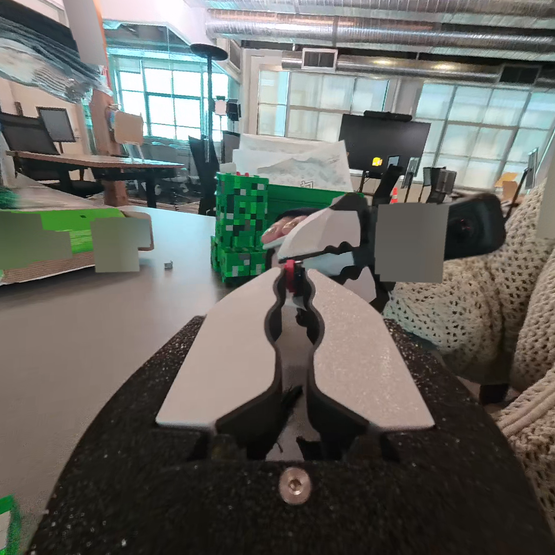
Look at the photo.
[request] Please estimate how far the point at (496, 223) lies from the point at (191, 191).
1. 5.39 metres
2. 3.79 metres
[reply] 1
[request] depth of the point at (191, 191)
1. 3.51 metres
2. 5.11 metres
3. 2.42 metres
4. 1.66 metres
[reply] 2
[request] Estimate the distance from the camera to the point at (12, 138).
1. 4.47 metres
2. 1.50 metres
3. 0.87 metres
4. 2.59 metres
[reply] 4
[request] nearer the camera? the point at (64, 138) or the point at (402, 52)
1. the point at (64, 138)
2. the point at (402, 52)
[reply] 1
